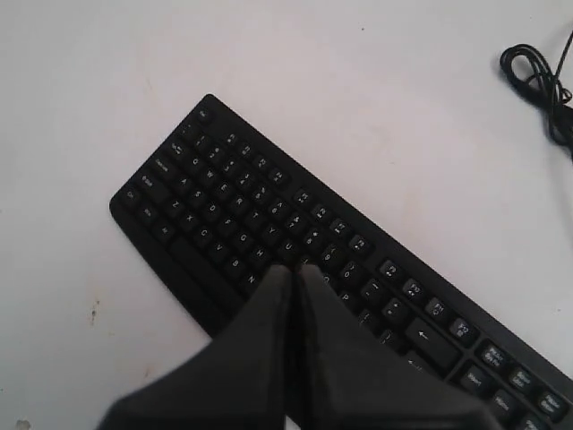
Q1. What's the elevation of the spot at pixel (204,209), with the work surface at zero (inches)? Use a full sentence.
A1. Measured up from the work surface, the spot at pixel (204,209) is at 0.8 inches.

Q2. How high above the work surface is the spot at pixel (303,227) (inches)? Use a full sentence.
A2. The spot at pixel (303,227) is 0.9 inches above the work surface.

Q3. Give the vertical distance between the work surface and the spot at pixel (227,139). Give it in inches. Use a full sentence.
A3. Measured up from the work surface, the spot at pixel (227,139) is at 0.8 inches.

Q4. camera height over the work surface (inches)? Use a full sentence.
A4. The lens's height over the work surface is 13.3 inches.

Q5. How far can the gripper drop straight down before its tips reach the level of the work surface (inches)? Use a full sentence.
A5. The fingertips are 8.5 inches off the work surface.

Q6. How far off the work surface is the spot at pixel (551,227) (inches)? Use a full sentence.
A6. Relative to the work surface, the height of the spot at pixel (551,227) is 0.0 inches.

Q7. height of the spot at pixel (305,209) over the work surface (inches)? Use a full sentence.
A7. Relative to the work surface, the height of the spot at pixel (305,209) is 0.8 inches.

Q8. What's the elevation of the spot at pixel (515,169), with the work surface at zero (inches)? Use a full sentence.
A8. Relative to the work surface, the height of the spot at pixel (515,169) is 0.0 inches.

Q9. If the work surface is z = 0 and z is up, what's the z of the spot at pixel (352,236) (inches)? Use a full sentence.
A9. Measured up from the work surface, the spot at pixel (352,236) is at 0.9 inches.

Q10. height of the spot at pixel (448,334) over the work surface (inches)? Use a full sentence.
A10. Relative to the work surface, the height of the spot at pixel (448,334) is 0.9 inches.

